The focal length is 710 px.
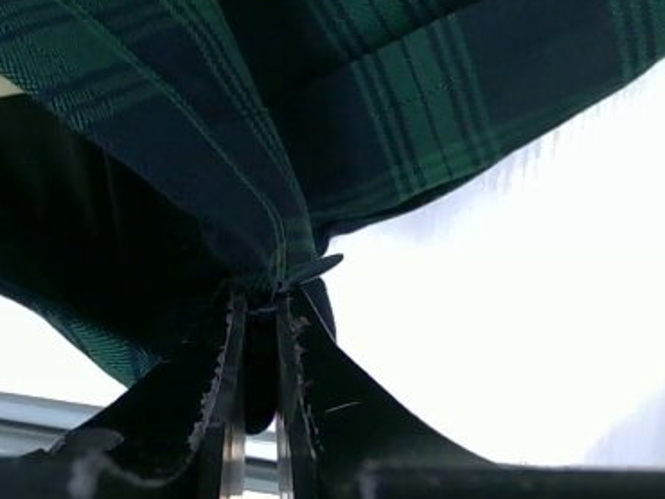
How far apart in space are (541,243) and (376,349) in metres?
0.083

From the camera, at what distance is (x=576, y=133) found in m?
0.286

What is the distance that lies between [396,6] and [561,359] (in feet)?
0.530

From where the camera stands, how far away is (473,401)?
0.303 meters

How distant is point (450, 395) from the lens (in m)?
0.304

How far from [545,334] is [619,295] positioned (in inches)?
1.30

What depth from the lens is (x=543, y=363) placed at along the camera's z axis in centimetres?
29.8

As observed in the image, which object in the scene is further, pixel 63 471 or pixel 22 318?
pixel 22 318

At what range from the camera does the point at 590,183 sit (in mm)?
287

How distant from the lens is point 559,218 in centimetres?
29.0

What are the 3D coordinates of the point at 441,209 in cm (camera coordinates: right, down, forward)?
(4.6, -1.9, 29.6)

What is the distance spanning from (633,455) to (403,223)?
14.1cm

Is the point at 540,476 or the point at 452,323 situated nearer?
the point at 540,476

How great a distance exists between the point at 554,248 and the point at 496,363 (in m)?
0.054

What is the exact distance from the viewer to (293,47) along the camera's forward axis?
0.237 m

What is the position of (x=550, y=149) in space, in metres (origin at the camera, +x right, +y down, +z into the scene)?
(0.089, -0.042, 0.287)

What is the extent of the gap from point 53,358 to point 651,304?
0.902 feet

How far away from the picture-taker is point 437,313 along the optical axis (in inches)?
11.84

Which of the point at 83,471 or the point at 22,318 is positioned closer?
the point at 83,471

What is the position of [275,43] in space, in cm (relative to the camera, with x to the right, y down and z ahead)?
(-1.9, -7.2, 23.6)

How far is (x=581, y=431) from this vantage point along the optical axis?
0.299 m
